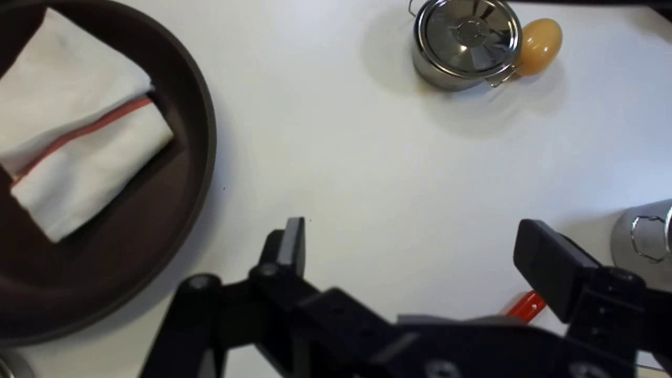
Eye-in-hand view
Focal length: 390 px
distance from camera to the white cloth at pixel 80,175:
36.1 cm
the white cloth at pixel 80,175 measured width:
6.4 cm
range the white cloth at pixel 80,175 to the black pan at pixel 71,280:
10.0 cm
